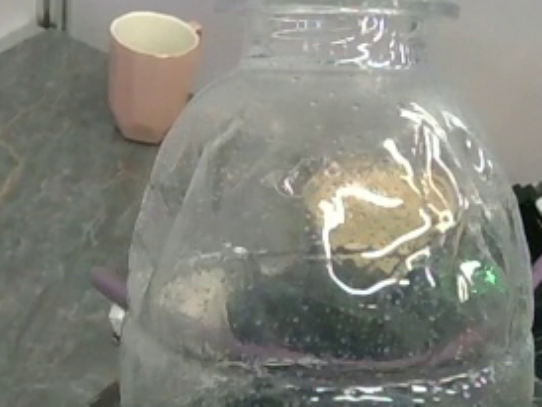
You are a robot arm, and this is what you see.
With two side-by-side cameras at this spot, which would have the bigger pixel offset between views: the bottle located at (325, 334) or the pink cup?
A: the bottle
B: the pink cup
A

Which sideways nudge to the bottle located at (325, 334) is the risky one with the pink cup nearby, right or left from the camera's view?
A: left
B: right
A

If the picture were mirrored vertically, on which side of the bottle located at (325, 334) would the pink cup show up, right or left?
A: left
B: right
A

